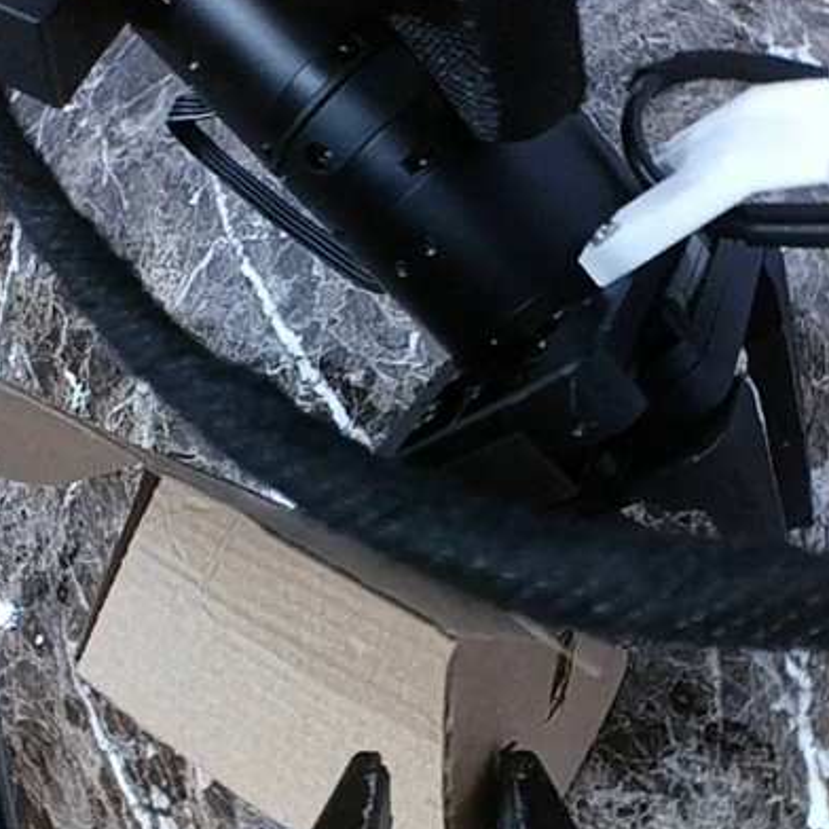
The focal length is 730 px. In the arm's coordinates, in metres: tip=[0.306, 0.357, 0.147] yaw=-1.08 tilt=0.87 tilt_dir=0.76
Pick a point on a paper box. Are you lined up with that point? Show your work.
Paper box: pixel (273, 646)
Where the gripper would land if lowered vertically: (576, 727)
Gap right in the picture ≈ -0.048 m
Gap up in the picture ≈ 0.021 m
Picture right, in the arm's axes = (cos(yaw), sin(yaw)) = (cos(-1.08), sin(-1.08)) = (0.471, -0.882)
Picture up, in the arm's axes = (-sin(yaw), cos(yaw)) = (0.882, 0.471)
Move = gap right · picture right + gap up · picture up = -0.048 · (0.471, -0.882) + 0.021 · (0.882, 0.471) = (-0.004, 0.052) m
New position = tip + move = (0.306, 0.357) + (-0.004, 0.052) = (0.302, 0.409) m
Length of the move = √((-0.004)² + 0.052²) = 0.052 m
Lined up (within 0.02 m)? 0.052 ≥ 0.02, so no
